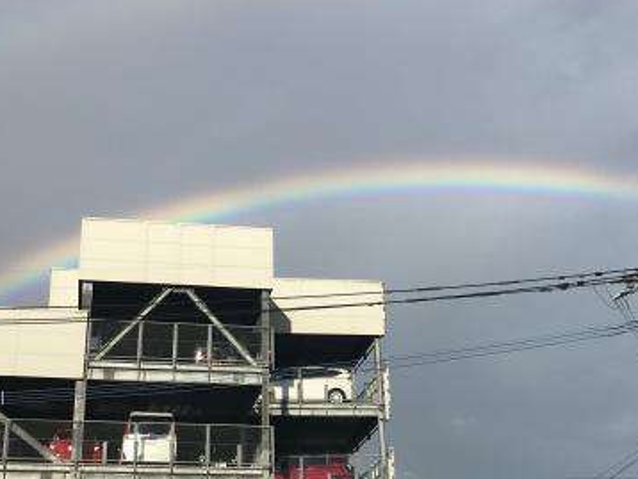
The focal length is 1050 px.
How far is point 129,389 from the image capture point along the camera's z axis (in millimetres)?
31151

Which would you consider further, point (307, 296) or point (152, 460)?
point (307, 296)

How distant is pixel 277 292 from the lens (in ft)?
113

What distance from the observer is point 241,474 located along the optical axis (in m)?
29.0

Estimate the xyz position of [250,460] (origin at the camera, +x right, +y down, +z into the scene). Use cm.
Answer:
(-187, 606, 2946)

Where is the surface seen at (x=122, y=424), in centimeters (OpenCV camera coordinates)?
(-531, 499, 2899)

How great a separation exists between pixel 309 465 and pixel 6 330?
9480 millimetres

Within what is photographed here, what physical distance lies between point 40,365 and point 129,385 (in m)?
2.65

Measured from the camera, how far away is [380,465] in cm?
3069

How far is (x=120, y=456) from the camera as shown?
28785mm

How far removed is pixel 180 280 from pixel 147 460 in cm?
511

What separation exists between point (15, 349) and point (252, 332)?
6706 mm

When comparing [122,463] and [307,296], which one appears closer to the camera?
[122,463]

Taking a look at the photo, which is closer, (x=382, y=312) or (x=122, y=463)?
(x=122, y=463)

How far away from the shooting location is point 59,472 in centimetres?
2825

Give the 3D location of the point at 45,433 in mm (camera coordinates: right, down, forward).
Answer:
(-7310, 5183, 28811)

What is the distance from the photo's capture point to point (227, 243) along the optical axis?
103 feet

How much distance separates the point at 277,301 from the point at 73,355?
7.07 meters

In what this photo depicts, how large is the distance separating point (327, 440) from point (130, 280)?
916 cm

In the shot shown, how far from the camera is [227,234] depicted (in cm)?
3148

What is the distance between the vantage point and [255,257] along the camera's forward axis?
31.3 m
